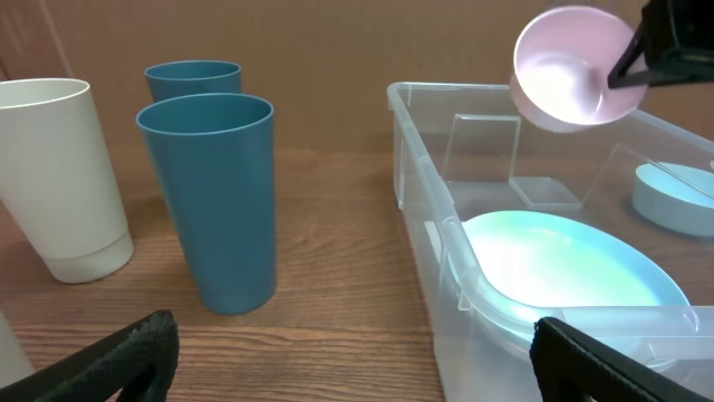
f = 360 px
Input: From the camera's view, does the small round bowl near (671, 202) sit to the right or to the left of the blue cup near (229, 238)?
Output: right
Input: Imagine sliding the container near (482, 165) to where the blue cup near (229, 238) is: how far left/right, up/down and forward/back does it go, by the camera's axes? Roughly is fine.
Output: left by 10 in, down by 3 in, back by 9 in
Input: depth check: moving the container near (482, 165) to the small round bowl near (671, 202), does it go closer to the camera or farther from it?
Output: closer
